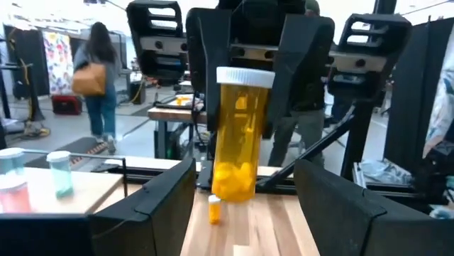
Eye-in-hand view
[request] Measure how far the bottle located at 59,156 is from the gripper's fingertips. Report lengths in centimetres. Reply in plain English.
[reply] The bottle located at 59,156 lies roughly 32.5 cm from the fingertips.
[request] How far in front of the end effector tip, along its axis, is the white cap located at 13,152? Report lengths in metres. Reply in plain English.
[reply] The forward offset of the white cap located at 13,152 from the gripper's fingertips along the gripper's axis is 0.201 m.
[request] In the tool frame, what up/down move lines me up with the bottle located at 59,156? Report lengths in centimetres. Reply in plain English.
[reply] The gripper's vertical error to the bottle located at 59,156, expressed in its own frame, is 8.9 cm down.
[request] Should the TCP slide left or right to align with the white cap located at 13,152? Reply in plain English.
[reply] Relative to the gripper, the white cap located at 13,152 is on the left.
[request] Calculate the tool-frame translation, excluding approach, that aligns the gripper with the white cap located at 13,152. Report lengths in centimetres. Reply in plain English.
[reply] Aligning the claw with the white cap located at 13,152 in the gripper's own frame takes 32.3 cm left and 8.8 cm down.
